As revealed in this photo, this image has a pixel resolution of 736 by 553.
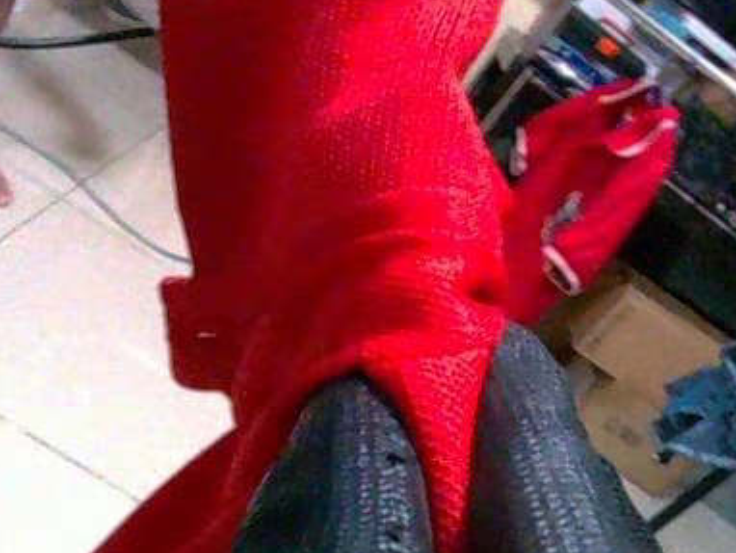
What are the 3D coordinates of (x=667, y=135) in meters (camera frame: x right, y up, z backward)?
(0.454, 0.212, -1.181)

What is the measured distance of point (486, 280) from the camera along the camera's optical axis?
0.083 metres

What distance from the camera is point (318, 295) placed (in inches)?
3.64

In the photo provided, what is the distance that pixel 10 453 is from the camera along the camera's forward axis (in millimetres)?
1006

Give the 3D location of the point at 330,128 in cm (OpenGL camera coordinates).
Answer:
(-0.5, 2.0, -10.3)

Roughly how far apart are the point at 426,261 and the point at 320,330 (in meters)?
0.015

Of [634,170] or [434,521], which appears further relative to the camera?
[634,170]

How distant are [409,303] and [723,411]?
109.8 centimetres

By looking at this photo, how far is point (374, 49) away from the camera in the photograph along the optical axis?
0.345 feet

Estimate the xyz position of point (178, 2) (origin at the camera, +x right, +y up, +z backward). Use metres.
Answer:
(-0.032, 0.046, -0.131)

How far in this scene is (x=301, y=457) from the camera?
6.3 centimetres

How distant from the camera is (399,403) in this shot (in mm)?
68

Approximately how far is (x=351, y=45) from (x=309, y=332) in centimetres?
4.2

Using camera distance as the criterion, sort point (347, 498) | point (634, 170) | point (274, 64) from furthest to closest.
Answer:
point (634, 170) → point (274, 64) → point (347, 498)

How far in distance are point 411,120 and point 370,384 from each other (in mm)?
41

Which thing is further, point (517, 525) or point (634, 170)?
point (634, 170)

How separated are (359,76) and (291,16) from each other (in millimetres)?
18

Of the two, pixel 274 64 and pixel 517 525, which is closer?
pixel 517 525

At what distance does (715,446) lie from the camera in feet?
3.436

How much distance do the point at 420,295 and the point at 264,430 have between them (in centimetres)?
2.4

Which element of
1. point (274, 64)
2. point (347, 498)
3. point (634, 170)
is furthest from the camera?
point (634, 170)

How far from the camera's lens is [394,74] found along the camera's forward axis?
10.2 cm

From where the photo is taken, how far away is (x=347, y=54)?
0.349ft
